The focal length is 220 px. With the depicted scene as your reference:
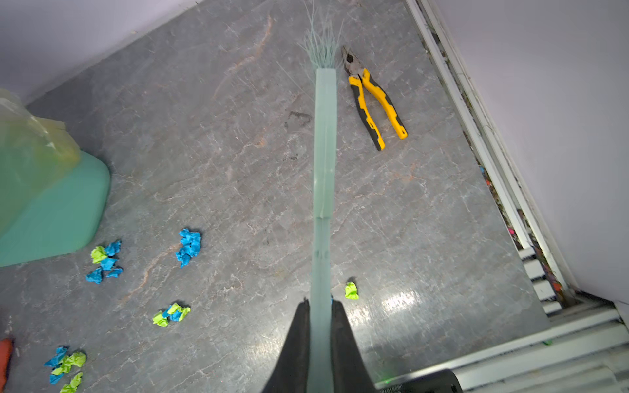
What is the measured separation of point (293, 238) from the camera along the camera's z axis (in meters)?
0.37

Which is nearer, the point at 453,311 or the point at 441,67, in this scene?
the point at 453,311

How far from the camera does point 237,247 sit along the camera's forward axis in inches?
15.22

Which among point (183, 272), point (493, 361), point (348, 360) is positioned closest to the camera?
point (348, 360)

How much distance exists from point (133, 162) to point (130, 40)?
24.5 cm

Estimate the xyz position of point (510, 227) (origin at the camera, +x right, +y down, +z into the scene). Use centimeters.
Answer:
(29.0, 5.3, 33.3)

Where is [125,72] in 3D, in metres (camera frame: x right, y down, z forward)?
(-0.400, -0.227, 0.456)

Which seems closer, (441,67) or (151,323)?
(441,67)

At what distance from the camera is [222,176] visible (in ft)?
1.32

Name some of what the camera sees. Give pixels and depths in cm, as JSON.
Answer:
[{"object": "pale green brush", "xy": [325, 146], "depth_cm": 10.1}]

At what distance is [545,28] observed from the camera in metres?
0.24

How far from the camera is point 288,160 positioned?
0.38m

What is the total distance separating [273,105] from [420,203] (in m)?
0.29

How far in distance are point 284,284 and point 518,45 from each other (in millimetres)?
451

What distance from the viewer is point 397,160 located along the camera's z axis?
1.156ft

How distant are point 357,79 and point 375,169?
13.9cm

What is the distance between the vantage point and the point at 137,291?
16.30 inches

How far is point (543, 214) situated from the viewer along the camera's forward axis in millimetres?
344
